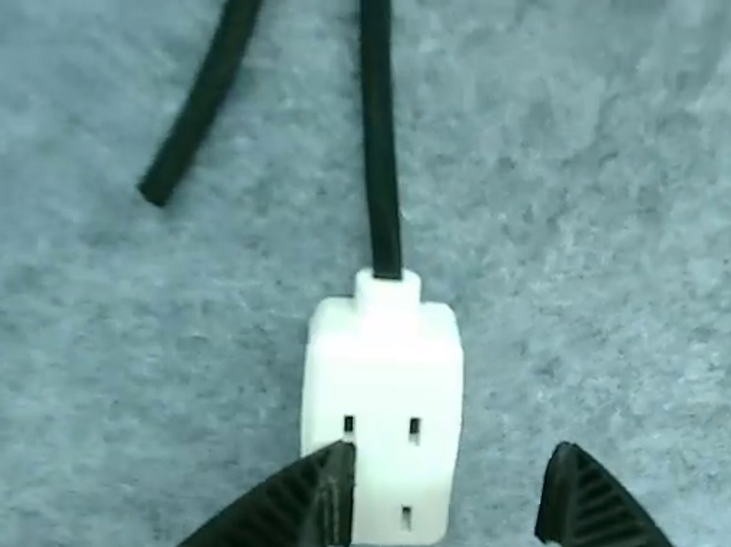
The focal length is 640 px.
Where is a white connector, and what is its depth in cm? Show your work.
Position in the image: (384, 350)
Endpoints: (302, 402), (461, 412)
Size in pixels = sqrt((461 - 302)^2 + (412 - 402)^2) = 159 px
Real size ≈ 3.1 cm
Distance = focal length * real size / size in pixels = 640 * 3.1 / 159 = 12.5 cm
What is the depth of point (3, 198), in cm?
10.8
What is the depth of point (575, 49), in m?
0.106
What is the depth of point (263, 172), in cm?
11.1
